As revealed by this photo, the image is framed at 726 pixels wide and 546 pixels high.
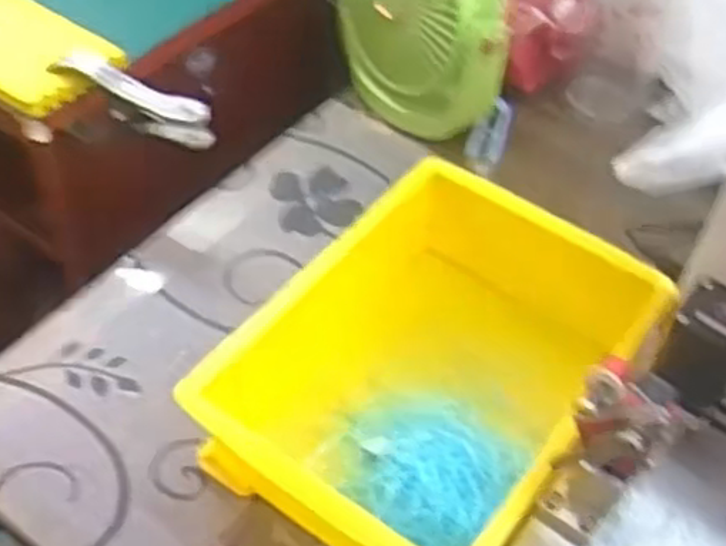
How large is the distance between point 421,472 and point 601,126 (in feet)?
1.336

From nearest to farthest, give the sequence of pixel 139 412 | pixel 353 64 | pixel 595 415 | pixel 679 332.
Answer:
pixel 595 415 < pixel 679 332 < pixel 139 412 < pixel 353 64

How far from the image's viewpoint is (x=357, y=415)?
21.44 inches

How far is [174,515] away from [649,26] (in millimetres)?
480

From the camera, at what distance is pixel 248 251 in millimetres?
635

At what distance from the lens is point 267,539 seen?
0.496m

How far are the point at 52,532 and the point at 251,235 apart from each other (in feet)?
0.782

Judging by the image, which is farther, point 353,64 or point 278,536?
point 353,64

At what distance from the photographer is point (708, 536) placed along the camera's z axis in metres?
0.489

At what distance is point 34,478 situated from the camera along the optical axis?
0.521 metres

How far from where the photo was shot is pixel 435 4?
0.655 m

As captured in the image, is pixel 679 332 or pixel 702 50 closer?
pixel 679 332

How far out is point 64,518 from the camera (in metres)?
0.505

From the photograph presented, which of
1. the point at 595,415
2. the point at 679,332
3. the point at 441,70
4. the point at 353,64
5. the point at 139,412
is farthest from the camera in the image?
the point at 353,64

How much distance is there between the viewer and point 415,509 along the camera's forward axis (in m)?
0.486

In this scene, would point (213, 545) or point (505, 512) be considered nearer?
point (505, 512)

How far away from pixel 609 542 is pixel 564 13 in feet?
1.586

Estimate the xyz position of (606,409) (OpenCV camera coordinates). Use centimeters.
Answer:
(10.8, 6.1, 40.5)

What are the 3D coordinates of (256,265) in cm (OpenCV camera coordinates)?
(-7.3, -0.5, 63.3)

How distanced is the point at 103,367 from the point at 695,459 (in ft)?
1.160

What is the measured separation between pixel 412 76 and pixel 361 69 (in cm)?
5.9

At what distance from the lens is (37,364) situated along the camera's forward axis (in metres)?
0.571

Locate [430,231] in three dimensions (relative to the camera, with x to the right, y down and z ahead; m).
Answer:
(0.045, -0.028, 0.622)
